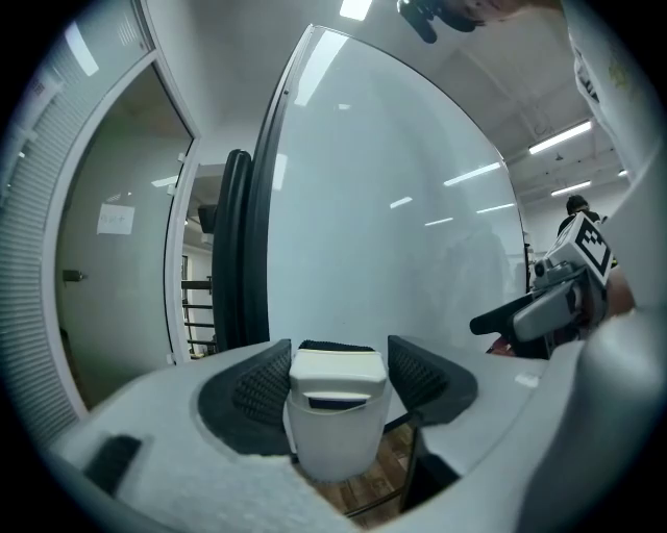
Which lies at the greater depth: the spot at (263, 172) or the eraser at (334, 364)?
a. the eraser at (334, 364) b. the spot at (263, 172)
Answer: b
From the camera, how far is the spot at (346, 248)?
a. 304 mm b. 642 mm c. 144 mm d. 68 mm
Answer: c
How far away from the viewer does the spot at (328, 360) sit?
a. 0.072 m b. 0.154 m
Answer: a
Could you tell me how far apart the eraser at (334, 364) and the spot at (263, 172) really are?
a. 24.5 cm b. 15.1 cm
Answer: b
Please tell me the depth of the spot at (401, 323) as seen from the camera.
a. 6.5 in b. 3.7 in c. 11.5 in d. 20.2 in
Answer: a
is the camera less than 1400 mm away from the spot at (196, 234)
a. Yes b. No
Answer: b
